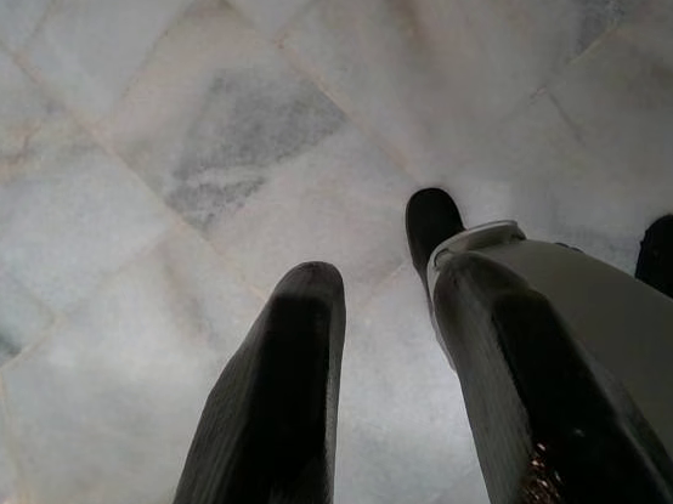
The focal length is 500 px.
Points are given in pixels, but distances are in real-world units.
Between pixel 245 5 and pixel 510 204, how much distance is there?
43.0 centimetres

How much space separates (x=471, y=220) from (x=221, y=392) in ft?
1.967

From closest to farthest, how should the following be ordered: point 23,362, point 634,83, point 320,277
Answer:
point 320,277 → point 634,83 → point 23,362

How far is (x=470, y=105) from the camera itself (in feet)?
2.023

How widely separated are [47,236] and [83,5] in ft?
1.049

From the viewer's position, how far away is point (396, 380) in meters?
0.668

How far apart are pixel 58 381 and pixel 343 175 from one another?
0.509 metres

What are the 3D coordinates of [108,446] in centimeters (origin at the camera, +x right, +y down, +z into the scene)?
(-33.0, 28.2, 73.1)

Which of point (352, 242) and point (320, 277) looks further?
point (352, 242)

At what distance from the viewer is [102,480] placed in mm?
739

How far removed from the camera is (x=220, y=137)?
66.0cm

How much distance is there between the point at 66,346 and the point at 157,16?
0.479m

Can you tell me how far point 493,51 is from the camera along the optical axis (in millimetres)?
606

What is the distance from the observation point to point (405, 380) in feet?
2.187

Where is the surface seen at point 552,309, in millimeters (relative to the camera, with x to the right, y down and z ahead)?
(32, 9, 73)

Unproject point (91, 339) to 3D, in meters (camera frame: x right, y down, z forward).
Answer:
(-0.349, 0.125, 0.717)

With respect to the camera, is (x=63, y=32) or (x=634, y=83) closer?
(x=634, y=83)

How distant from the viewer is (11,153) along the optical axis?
0.702 meters

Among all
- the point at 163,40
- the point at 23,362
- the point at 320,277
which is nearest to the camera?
the point at 320,277

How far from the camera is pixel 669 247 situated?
0.590 m

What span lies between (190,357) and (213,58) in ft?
1.339

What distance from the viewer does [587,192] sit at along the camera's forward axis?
0.613 m

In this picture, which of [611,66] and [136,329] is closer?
[611,66]
